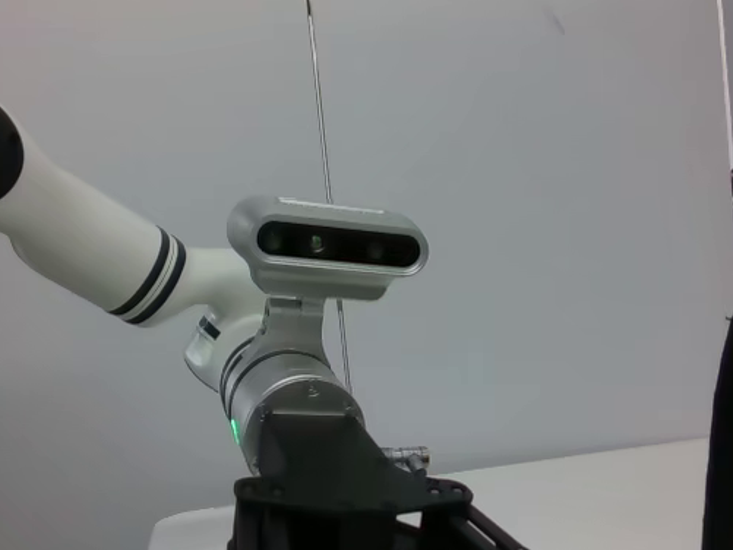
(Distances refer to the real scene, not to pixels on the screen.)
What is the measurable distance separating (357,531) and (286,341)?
16.9cm

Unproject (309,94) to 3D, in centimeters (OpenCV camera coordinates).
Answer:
(-5.6, -17.7, 86.8)

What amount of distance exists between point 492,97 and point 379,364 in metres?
0.292

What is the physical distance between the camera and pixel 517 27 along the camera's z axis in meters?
0.887

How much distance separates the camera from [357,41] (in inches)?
34.25

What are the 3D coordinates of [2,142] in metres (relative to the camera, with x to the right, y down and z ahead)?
(-0.181, -0.066, 0.442)

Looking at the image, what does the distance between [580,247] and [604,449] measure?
21.1 centimetres

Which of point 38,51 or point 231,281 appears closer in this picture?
point 231,281

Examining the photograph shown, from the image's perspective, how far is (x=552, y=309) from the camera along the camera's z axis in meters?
0.908

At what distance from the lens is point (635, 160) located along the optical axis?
910 millimetres

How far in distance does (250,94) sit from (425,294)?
26.2 cm

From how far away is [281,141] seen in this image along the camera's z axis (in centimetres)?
86.8

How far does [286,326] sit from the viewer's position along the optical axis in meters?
0.484

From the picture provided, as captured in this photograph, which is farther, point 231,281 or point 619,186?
point 619,186

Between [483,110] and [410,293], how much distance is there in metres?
0.198

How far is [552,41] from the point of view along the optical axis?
892mm

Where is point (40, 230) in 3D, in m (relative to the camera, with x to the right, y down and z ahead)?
(-0.173, -0.024, 0.472)

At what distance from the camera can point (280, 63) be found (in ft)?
2.832

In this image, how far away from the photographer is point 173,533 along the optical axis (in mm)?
799

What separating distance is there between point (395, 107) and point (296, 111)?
3.88 inches

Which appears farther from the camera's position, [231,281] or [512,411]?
[512,411]
